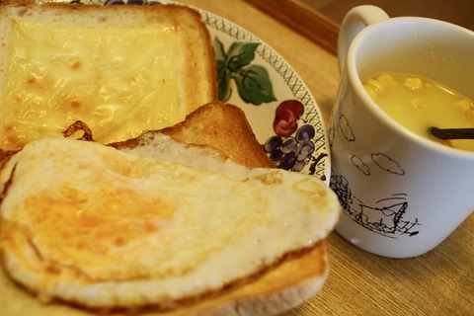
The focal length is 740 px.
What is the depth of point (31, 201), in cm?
28.8
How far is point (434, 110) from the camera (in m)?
0.35
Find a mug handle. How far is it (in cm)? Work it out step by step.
Pixel: (355, 27)
Endpoints: (339, 72), (372, 6)
Apparent size = √((372 - 339)² + (72 - 6)²) = 74 px
Physical size ≈ 3.7 cm
Distance = focal length × physical size / apparent size = 740 × 3.7 / 74 = 37.0 cm
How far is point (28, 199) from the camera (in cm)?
28.8
